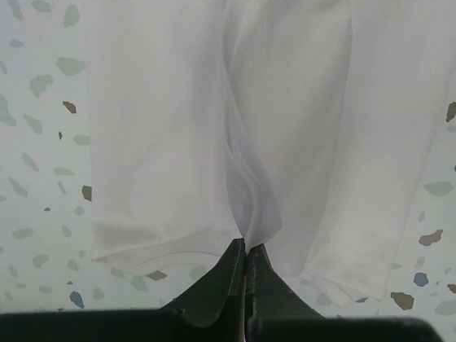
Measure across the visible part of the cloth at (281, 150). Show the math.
Real size ≈ 24.4 cm
Endpoints: (91, 150), (428, 150)
Size in pixels = 428 - 91 = 337 px
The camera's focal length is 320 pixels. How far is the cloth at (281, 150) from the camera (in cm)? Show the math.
Depth = focal length * real size / size in pixels = 320 * 24.4 / 337 = 23.2 cm
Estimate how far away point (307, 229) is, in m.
0.249
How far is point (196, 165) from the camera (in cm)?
23.4
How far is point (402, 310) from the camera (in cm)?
28.4
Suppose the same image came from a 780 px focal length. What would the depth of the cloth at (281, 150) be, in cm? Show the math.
Depth = focal length * real size / size in pixels = 780 * 24.4 / 337 = 56.5 cm
